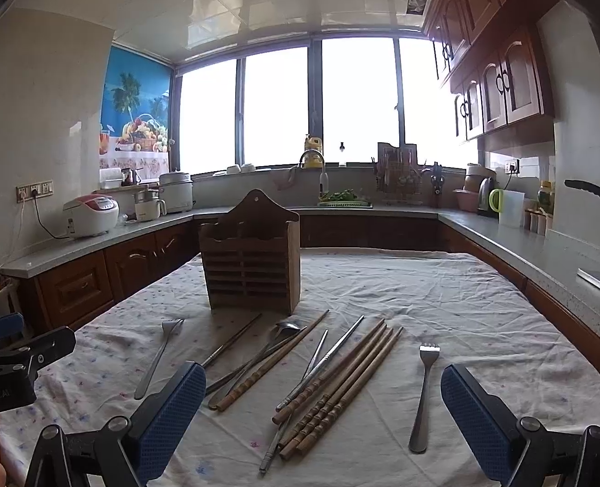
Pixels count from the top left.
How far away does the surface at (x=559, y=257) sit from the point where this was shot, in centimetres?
49.8 cm

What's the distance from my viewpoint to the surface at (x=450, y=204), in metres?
1.668 m

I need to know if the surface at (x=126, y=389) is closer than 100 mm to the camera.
no

